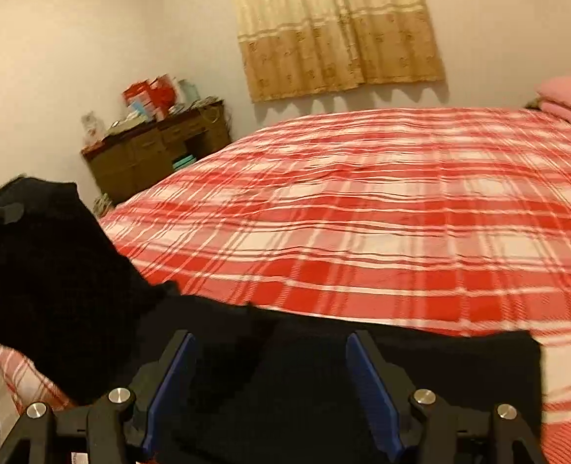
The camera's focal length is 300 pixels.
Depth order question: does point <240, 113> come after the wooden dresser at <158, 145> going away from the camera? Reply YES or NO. YES.
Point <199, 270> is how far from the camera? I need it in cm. 33.9 cm.
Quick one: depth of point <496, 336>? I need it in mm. 162 mm.
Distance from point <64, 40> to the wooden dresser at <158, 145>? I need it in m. 1.327 m.
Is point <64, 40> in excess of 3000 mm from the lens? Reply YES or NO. NO.
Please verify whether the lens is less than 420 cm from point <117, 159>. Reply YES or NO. YES.
